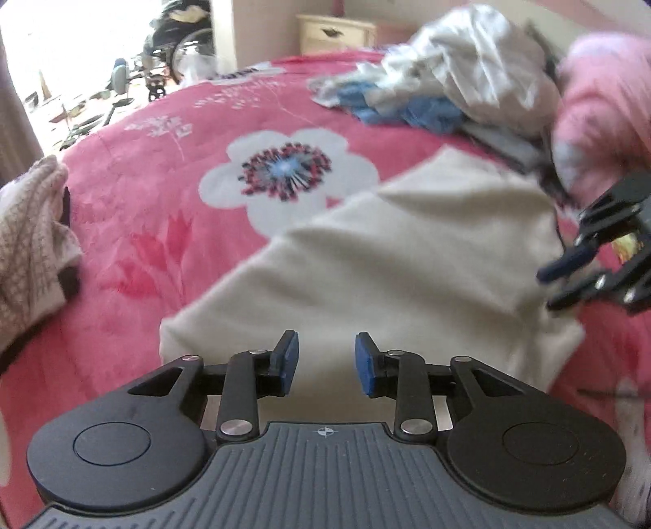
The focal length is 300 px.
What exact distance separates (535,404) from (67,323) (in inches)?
14.81

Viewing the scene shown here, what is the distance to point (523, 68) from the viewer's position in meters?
0.373

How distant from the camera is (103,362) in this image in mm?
217

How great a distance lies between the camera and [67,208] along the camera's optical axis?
33.8cm

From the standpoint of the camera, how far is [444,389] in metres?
0.088

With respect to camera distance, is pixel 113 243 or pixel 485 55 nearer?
pixel 113 243

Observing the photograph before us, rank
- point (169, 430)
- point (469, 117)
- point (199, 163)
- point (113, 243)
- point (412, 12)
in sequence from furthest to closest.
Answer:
point (412, 12)
point (469, 117)
point (199, 163)
point (113, 243)
point (169, 430)

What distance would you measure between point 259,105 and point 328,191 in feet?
1.022

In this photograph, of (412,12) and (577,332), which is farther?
(412,12)

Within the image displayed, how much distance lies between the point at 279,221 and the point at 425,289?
179 mm

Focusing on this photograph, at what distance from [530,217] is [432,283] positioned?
0.175 m

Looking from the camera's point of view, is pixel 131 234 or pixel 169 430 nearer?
pixel 169 430

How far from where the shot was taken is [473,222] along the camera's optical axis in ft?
0.932

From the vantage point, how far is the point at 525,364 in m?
0.200

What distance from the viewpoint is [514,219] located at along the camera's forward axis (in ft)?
0.951

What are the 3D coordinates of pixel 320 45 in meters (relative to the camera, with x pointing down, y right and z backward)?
(-1.224, -0.037, -1.351)

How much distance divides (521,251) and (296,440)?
298mm

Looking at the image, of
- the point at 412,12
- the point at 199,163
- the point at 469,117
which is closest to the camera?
the point at 199,163

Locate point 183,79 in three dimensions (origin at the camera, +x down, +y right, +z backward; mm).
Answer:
(-1215, -921, -1531)

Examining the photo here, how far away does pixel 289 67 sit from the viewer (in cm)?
69.6

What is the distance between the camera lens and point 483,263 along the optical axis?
25.2cm

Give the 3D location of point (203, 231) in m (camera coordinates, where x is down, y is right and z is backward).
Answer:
(-0.042, -0.139, -0.324)

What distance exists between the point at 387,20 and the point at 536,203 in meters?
1.697
